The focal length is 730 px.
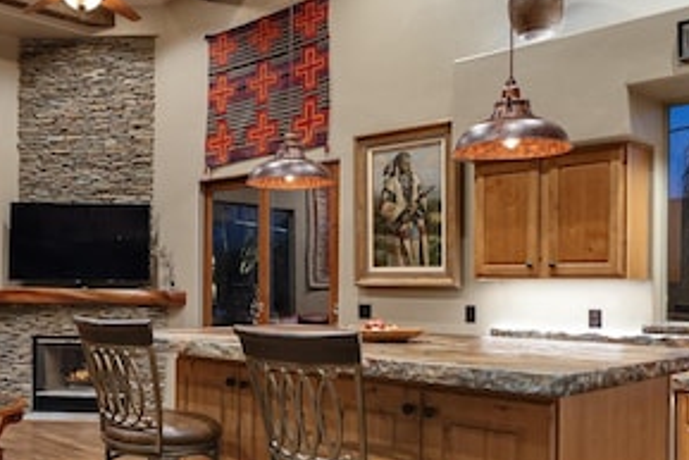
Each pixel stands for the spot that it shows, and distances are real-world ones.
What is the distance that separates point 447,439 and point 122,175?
5.59 m

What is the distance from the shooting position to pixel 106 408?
8.26 feet

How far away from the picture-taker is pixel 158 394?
235cm

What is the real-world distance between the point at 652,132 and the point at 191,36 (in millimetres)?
4224

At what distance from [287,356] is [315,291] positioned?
4248 millimetres

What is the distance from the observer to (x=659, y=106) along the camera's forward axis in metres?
4.52

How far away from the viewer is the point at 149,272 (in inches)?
272

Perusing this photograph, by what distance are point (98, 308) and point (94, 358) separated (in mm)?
4518

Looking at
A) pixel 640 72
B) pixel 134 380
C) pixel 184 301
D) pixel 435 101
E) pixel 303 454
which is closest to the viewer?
pixel 303 454

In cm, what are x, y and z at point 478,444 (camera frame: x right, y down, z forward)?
(38, 63, 219)

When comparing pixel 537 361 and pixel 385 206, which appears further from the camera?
pixel 385 206

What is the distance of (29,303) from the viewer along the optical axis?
6731mm

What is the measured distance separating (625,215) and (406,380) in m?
2.51

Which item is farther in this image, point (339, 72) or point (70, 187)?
point (70, 187)

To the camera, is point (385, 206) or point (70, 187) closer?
point (385, 206)

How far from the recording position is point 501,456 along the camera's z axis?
7.03 ft

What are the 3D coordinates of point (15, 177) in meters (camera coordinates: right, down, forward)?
(-3.38, -0.54, 7.08)

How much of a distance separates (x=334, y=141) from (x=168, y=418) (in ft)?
11.6

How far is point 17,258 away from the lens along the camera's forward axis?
6.77 meters

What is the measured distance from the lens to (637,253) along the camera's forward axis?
4.30m

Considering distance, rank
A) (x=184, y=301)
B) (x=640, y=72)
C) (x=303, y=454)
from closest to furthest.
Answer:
(x=303, y=454)
(x=640, y=72)
(x=184, y=301)

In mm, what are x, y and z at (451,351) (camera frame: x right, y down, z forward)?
(353, 428, 2594)

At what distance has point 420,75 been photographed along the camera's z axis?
5331 millimetres
